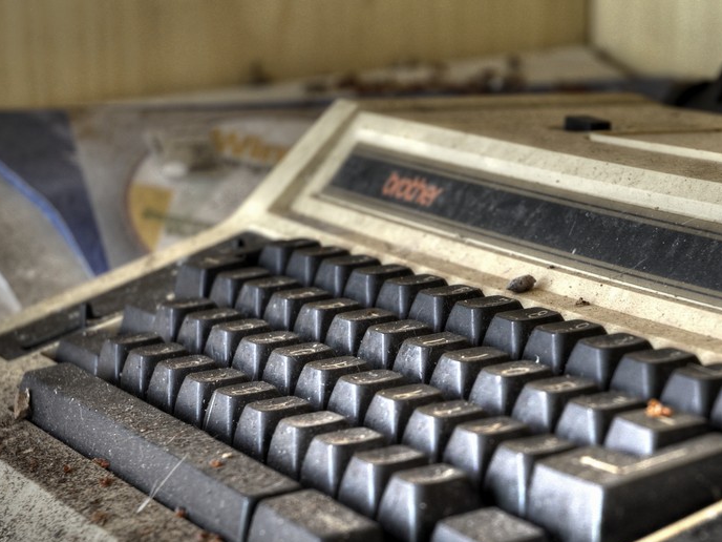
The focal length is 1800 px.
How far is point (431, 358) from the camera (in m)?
0.631
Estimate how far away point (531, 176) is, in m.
0.742
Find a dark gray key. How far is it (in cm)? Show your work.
Position in the image: (153, 450)
Edge pixels: (25, 378), (254, 504)
Size in the image = √((254 − 25)² + (504 − 378)²) = 261 px
Actual size ≈ 8.8 cm
Distance = focal length × actual size / size in the image = 1800 × 8.8 / 261 = 60.7 cm
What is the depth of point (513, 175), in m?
0.751
